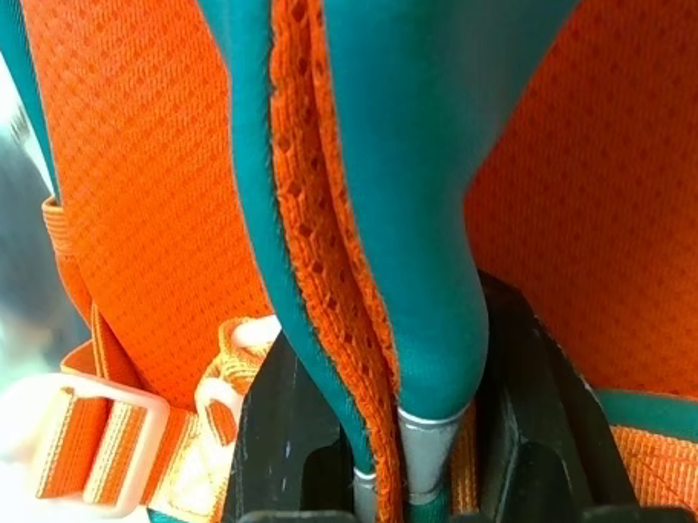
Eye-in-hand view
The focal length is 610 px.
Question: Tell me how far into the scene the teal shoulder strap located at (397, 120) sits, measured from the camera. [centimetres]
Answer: 5.6 centimetres

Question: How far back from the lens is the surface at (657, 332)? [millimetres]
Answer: 116 millimetres

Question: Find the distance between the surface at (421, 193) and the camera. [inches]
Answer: 2.4 inches

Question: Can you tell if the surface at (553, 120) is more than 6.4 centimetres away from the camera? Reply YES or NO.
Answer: YES

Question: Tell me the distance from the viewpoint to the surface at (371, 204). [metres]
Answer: 0.062 metres

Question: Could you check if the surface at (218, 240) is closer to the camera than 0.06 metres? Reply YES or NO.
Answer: NO

